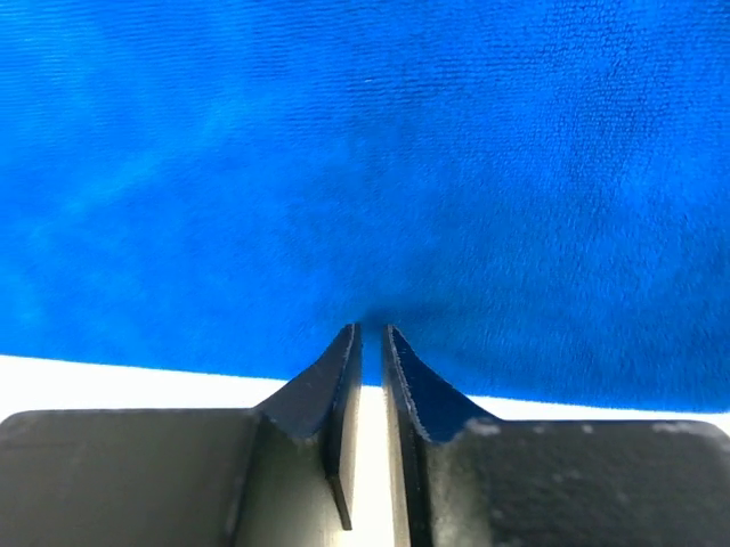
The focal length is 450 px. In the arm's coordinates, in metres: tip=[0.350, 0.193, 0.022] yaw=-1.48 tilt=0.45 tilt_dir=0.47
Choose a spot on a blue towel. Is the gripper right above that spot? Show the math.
Blue towel: at (236, 179)
Going straight down, the gripper lands at: (370, 334)
Error right in the image ≈ -0.041 m
Error up in the image ≈ 0.049 m
Image right, in the arm's axes = (cos(yaw), sin(yaw)) = (cos(-1.48), sin(-1.48)) = (0.091, -0.996)
Image up, in the arm's axes = (-sin(yaw), cos(yaw)) = (0.996, 0.091)
Move = error right × image right + error up × image up = -0.041 × (0.091, -0.996) + 0.049 × (0.996, 0.091) = (0.045, 0.045) m
Goal = tip + move = (0.350, 0.193) + (0.045, 0.045) = (0.395, 0.238) m
Length of the move = √(0.045² + 0.045²) = 0.064 m
Lined up (within 0.02 m)? 0.064 ≥ 0.02, so no
